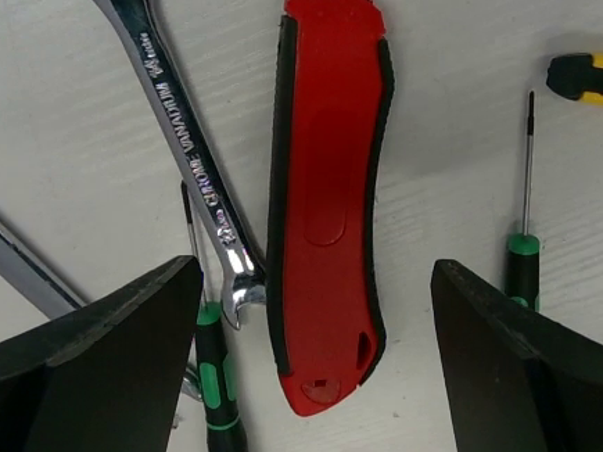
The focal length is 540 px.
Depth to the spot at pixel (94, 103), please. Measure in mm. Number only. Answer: 167
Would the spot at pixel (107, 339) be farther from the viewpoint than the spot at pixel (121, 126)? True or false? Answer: False
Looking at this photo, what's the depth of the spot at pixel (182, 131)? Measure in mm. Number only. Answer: 167
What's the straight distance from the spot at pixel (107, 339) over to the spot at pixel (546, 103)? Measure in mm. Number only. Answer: 138
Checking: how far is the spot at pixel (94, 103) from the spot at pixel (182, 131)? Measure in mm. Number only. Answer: 28
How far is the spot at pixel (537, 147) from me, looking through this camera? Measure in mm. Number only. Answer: 166
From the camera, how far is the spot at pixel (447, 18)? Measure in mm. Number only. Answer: 150
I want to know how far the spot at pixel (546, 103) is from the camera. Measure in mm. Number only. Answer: 159
